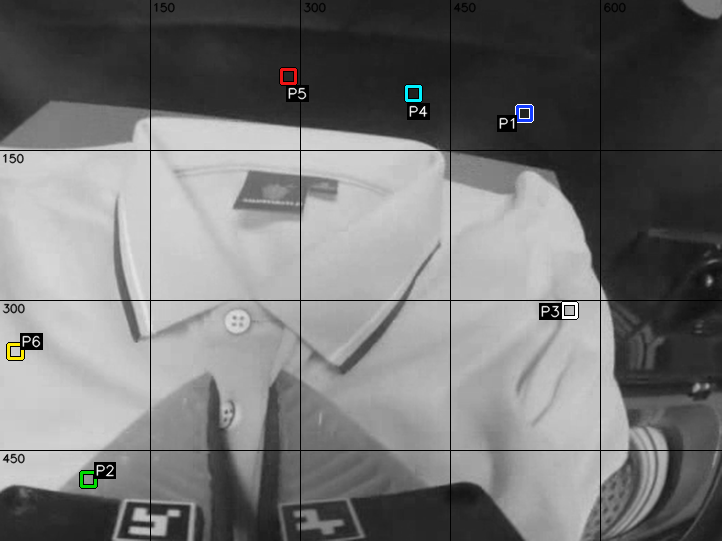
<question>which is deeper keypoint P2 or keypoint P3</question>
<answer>keypoint P3</answer>
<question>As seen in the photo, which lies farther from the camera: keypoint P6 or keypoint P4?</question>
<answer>keypoint P4</answer>
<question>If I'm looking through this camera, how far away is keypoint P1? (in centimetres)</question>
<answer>59 cm</answer>
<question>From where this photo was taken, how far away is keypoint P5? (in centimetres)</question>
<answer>52 cm</answer>
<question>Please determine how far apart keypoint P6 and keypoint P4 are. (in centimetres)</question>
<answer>56 cm</answer>
